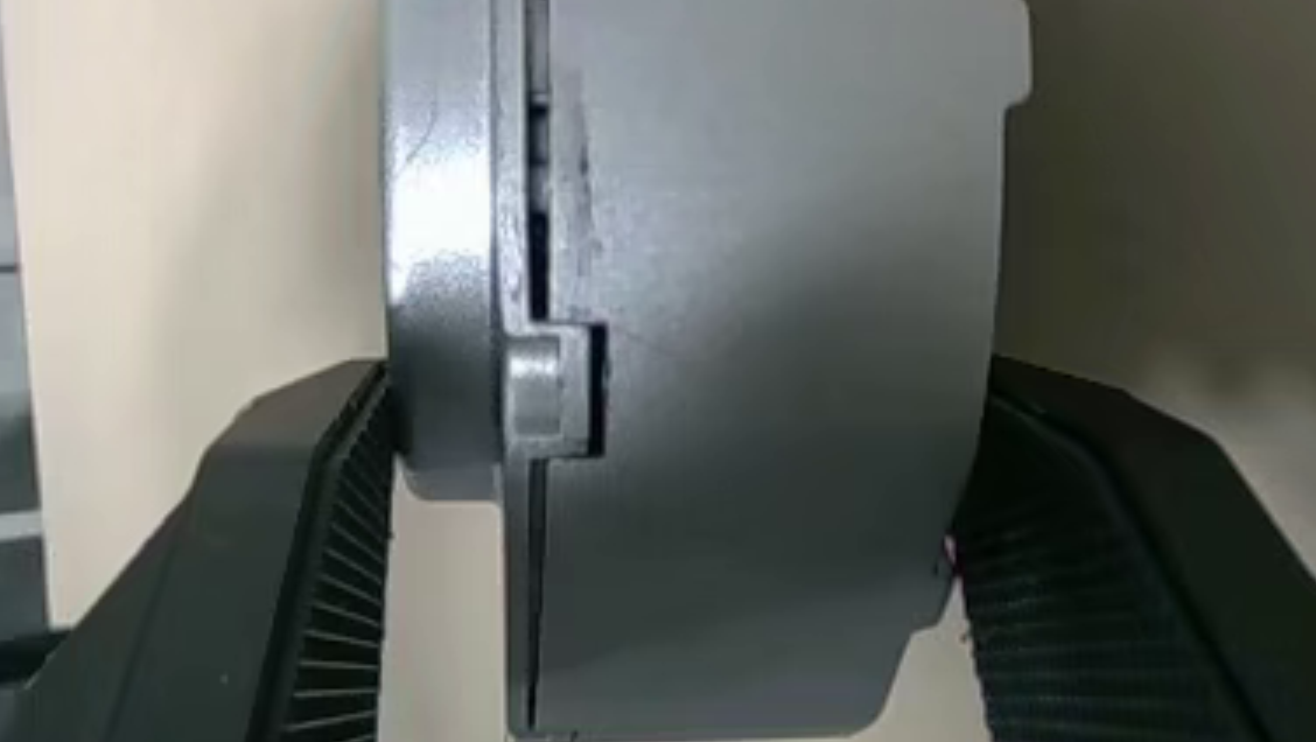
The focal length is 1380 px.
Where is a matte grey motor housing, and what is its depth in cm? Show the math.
Pixel: (708, 47)
Edge pixels: (387, 152), (1000, 140)
Size in pixels = √((1000 - 387)² + (152 - 140)²) = 613 px
True size ≈ 3.7 cm
Depth = focal length · true size / size in pixels = 1380 · 3.7 / 613 = 8.3 cm
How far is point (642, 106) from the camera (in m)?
0.08
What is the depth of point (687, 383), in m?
0.08
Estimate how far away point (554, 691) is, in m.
0.10
